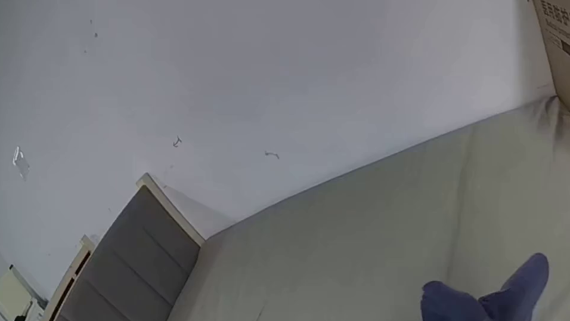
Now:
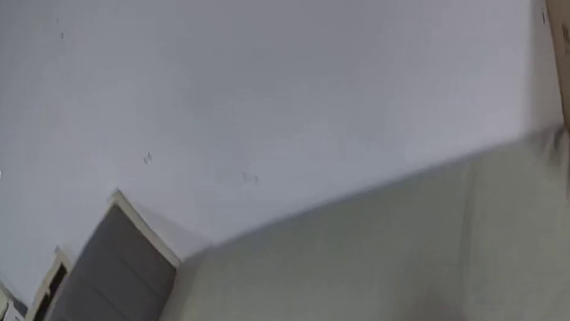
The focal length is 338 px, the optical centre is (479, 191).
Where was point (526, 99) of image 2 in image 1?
[517, 71]
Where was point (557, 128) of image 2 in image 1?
[550, 95]
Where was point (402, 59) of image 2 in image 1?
[403, 40]
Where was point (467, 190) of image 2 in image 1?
[465, 151]
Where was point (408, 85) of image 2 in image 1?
[409, 63]
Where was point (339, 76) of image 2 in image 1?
[349, 58]
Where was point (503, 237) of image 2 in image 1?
[495, 185]
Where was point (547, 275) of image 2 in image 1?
[533, 212]
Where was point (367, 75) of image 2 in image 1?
[373, 56]
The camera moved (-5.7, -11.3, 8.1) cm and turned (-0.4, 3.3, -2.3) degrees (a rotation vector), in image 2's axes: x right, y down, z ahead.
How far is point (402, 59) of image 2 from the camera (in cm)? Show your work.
Match in image 1: (403, 40)
Lens distortion: too large to triangulate
Estimated depth ≈ 76.4 cm
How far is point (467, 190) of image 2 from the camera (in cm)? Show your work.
Match in image 1: (465, 151)
Lens distortion: small
With the camera's turn undone = (465, 151) rotated by (0.4, -3.3, 2.3) degrees = (447, 148)
Shift in y = 148 − 190 = -42 px
Pixels from centre = 148 − 191 = -43 px
Depth = (focal length × move down − pixels from centre × move ahead) ÷ shift = (338 × (-11.3) − (-43) × 8.1) ÷ (-42) = (-3819.4 − (-348.3)) ÷ (-42) = -3471.1 ÷ (-42) = 82.6 cm
